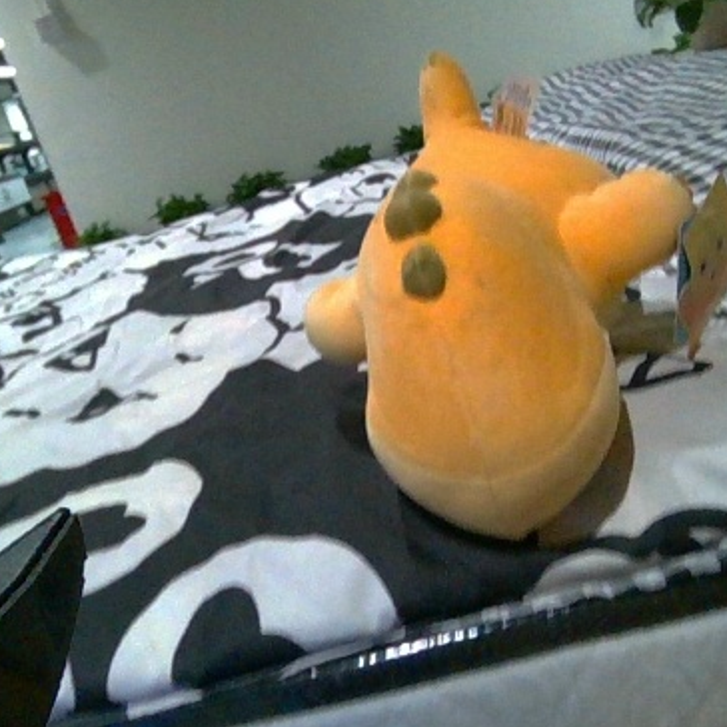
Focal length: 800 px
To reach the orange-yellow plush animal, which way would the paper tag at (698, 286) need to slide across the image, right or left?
left
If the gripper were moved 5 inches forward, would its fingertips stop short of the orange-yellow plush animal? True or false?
true
